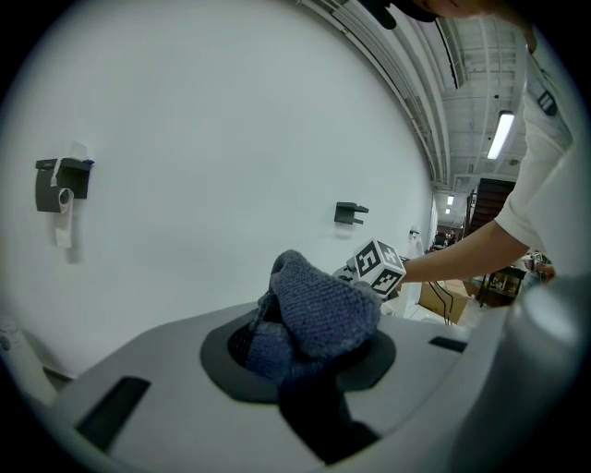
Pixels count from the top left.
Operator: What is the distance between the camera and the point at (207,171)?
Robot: 34.6 cm, roughly.
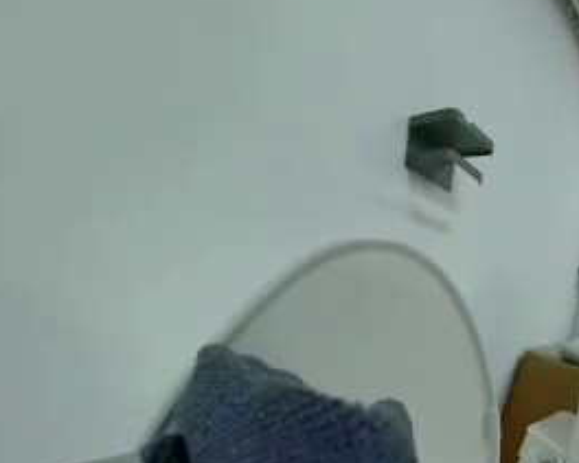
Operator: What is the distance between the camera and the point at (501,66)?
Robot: 88.8 cm, roughly.
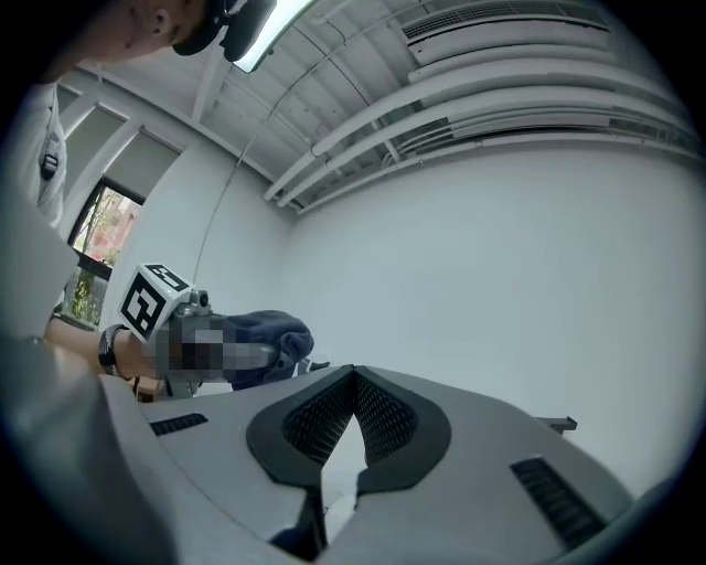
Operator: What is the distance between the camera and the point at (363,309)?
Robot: 88.8 cm, roughly.
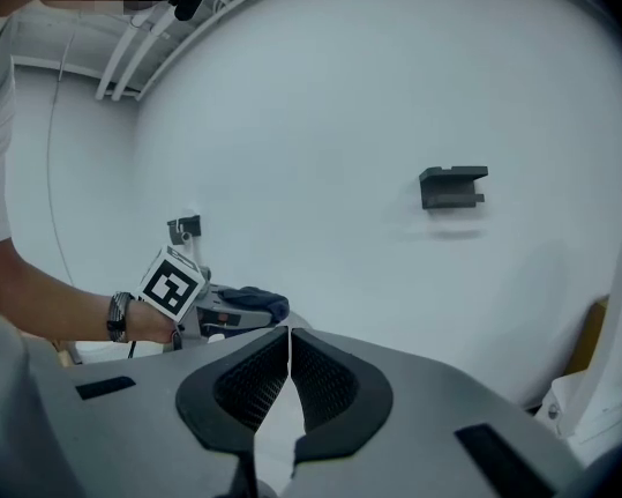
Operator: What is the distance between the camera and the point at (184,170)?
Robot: 76.9 cm, roughly.
